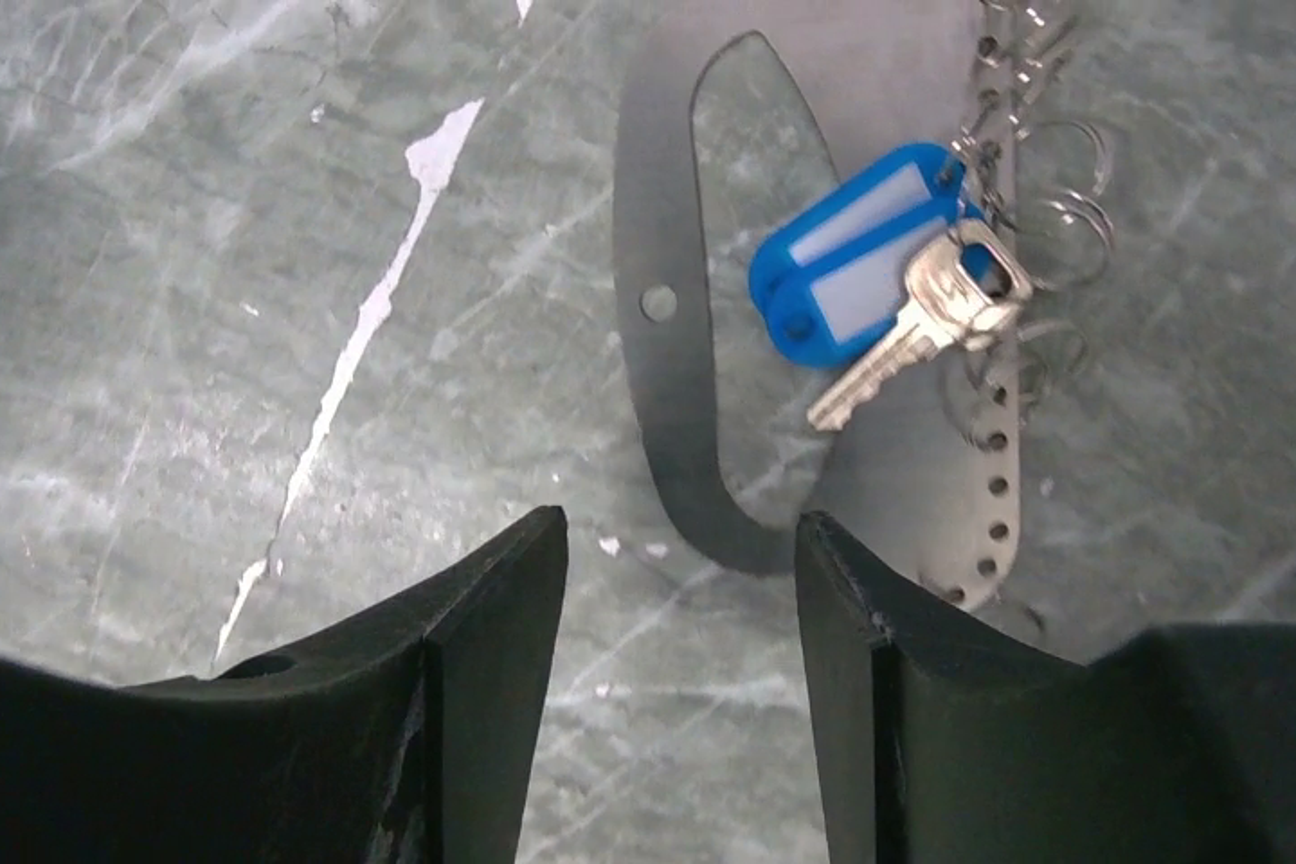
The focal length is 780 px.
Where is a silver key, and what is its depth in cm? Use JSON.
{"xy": [953, 314], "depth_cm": 16.1}
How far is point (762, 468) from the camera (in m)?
0.172
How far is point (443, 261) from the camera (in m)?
0.166
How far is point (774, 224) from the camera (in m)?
0.163
